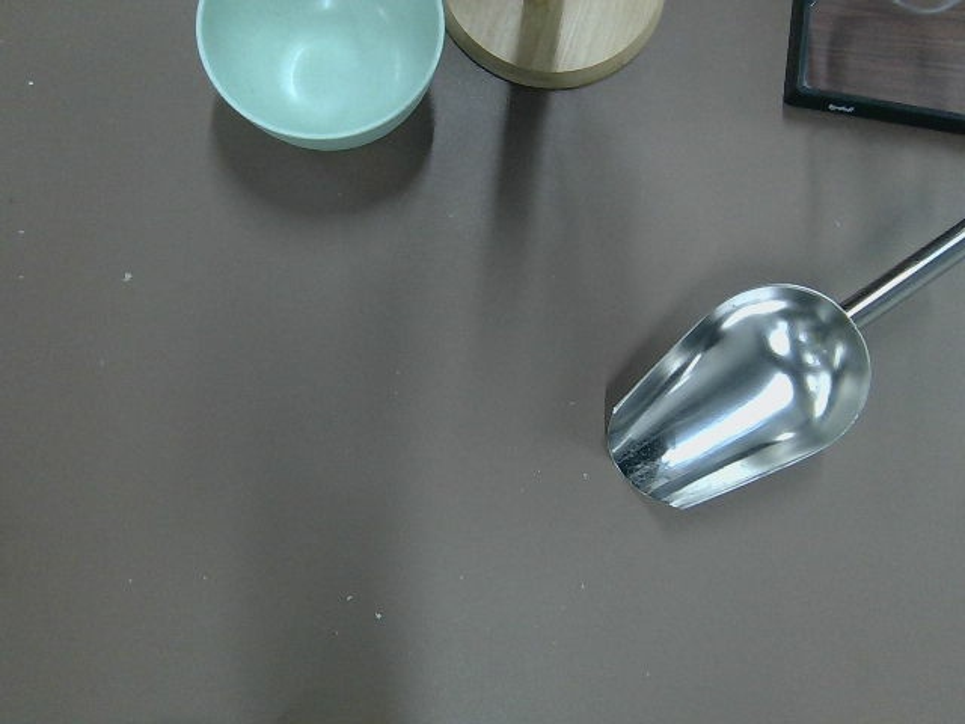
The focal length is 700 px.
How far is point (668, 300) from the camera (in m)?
0.427
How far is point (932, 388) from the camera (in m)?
0.428
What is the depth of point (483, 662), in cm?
39.6
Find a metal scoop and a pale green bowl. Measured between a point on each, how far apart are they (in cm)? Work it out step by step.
Metal scoop: at (765, 383), depth ~ 40.0 cm
Pale green bowl: at (326, 74), depth ~ 42.3 cm
Difference in the image plane ~ 31.8 cm
Depth difference = 42.3 - 40.0 = 2.3 cm
Straight-line distance = sqrt(difference in the image plane**2 + depth difference**2) = sqrt(31.8**2 + 2.3**2) = 31.9 cm
